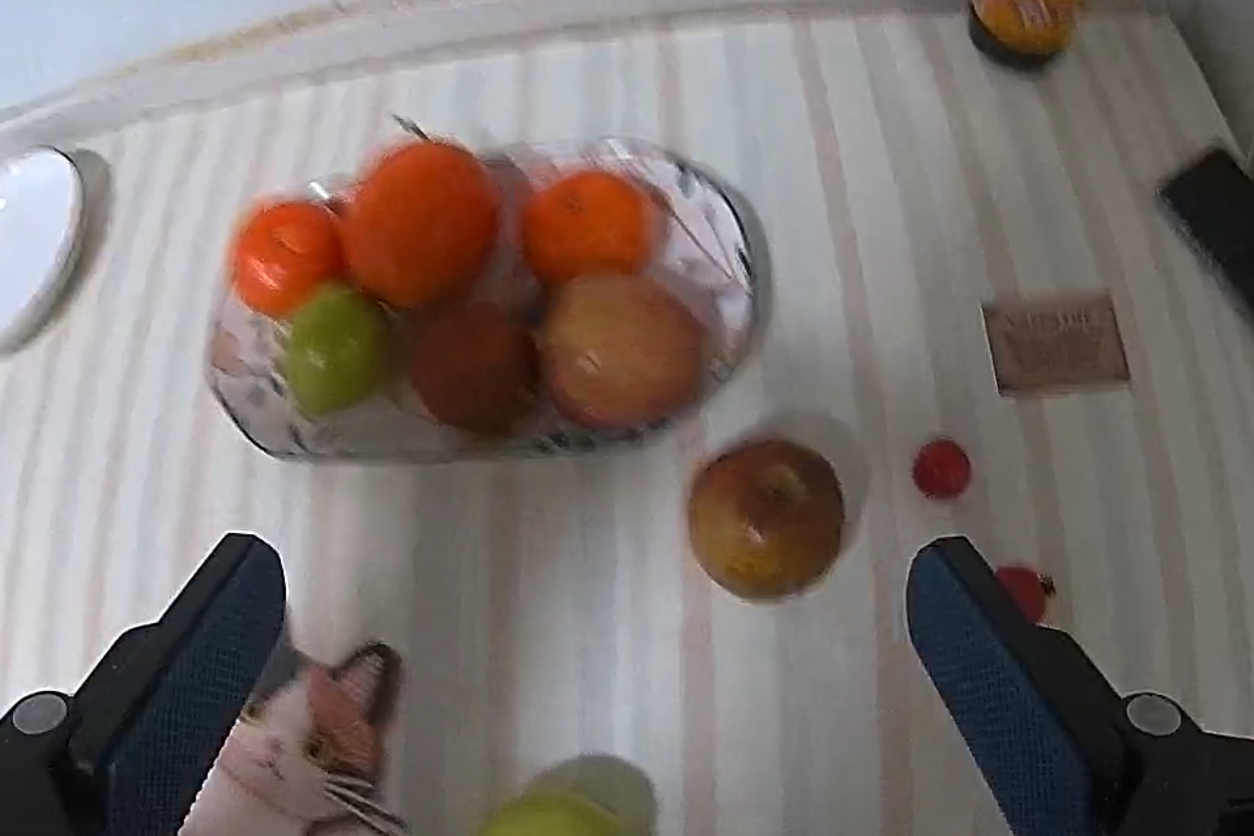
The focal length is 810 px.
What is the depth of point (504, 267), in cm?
40.2
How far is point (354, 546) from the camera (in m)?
0.361
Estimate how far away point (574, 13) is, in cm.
46.3
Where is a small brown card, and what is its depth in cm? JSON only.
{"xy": [1058, 341], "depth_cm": 34.4}
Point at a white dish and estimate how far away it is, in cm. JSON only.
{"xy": [7, 252], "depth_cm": 48.9}
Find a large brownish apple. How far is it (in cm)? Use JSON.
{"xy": [768, 506], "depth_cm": 28.5}
